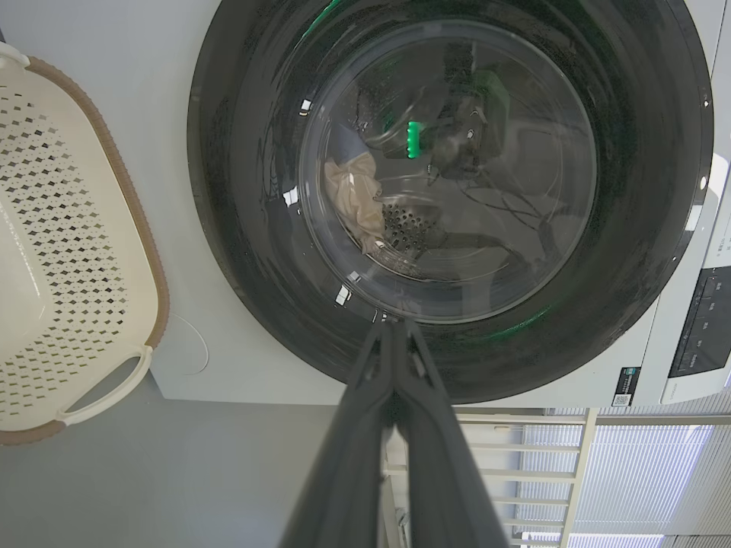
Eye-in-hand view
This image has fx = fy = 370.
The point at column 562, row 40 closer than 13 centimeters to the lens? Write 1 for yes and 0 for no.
0

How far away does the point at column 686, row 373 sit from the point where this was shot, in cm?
Close to 38.7 centimeters.

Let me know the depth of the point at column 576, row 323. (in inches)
It's 14.2 inches away.

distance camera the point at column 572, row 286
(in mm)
I'd say 357 millimeters.

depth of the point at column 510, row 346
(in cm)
I'd estimate 38.9 centimeters.

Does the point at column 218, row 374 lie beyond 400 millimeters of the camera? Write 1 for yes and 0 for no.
1

